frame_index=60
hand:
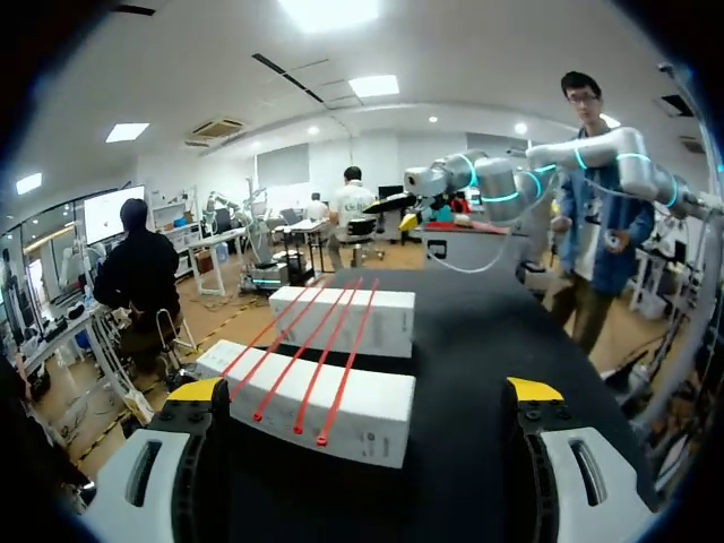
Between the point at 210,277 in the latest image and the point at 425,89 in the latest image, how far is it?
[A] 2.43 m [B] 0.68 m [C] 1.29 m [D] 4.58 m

D

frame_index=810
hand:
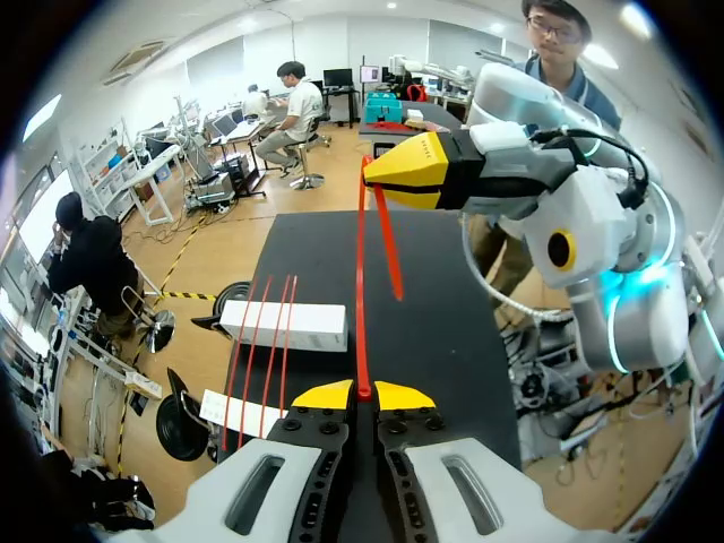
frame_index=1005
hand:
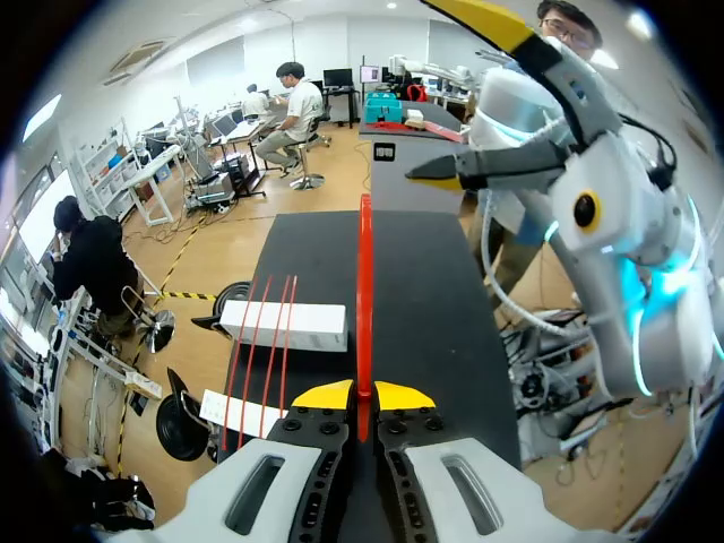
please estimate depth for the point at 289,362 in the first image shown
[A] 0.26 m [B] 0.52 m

A

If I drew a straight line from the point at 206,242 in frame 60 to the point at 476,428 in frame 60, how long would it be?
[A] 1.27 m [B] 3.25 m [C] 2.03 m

B

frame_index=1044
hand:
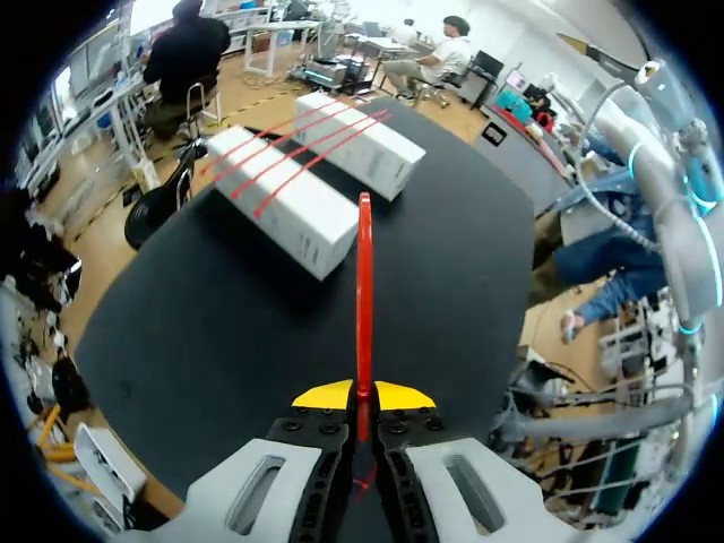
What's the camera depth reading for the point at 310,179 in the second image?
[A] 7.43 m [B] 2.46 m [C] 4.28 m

B

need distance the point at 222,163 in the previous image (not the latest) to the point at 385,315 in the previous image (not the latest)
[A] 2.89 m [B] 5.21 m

A

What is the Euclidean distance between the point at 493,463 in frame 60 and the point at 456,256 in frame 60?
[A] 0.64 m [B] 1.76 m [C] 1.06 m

B

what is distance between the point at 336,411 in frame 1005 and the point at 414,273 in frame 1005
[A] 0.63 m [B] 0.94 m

A

